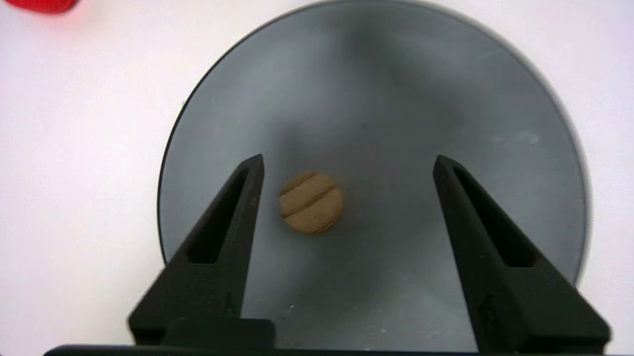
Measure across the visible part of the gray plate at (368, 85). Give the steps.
Real span: about 24.5 cm
Edges: (161, 171), (583, 179)
Span in the image = sqrt((583 - 161)^2 + (179 - 171)^2) = 422 px
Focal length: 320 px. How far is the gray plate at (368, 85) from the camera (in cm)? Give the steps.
Depth = focal length * real span / span in the image = 320 * 24.5 / 422 = 18.6 cm
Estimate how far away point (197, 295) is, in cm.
7.4
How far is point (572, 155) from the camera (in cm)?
18.6
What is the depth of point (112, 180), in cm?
20.5
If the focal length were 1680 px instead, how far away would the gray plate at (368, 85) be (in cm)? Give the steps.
Depth = focal length * real span / span in the image = 1680 * 24.5 / 422 = 97.5 cm
